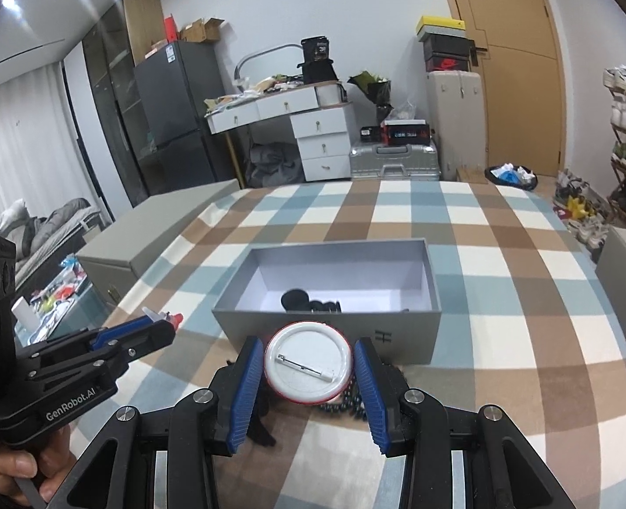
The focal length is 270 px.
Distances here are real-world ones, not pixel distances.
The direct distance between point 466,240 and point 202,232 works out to 18.7 in.
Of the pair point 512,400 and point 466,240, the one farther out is point 466,240.
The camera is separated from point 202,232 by 20.4 in.
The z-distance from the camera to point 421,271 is 10.3 in.
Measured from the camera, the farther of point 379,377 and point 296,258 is point 296,258.
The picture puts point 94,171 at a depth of 87.3 in.
